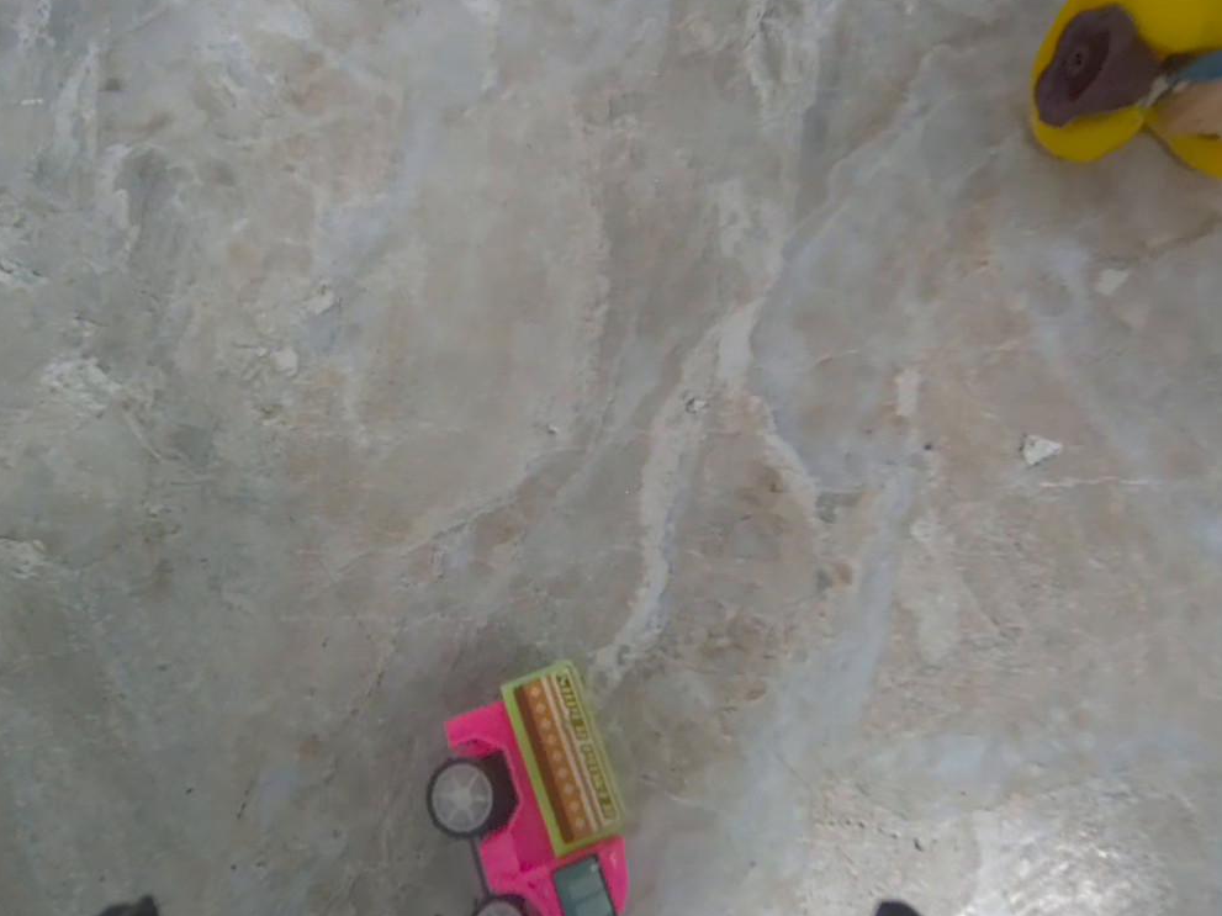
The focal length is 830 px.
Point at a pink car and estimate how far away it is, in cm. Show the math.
Position in the image: (522, 797)
Edges: (476, 854), (620, 810)
Span in pixels = sqrt((620 - 476)**2 + (854 - 810)**2) = 151 px
Physical span ~ 2.7 cm
Depth = focal length * physical span / span in pixels = 830 * 2.7 / 151 = 14.8 cm
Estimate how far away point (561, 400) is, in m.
0.193
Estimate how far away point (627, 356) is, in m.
0.194
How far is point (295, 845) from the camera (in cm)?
17.6
